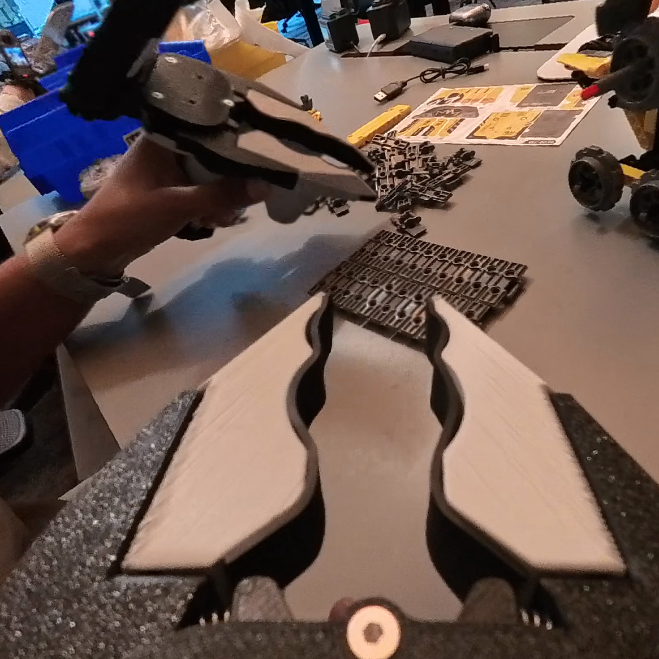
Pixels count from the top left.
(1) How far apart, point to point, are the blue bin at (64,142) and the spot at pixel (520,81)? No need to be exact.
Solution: Around 56 centimetres.
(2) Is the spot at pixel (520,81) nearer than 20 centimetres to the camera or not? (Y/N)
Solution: N.
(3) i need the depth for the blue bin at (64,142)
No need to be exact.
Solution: Around 63 centimetres.
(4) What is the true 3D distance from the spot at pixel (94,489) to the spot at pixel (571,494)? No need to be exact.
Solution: It's about 8 centimetres.
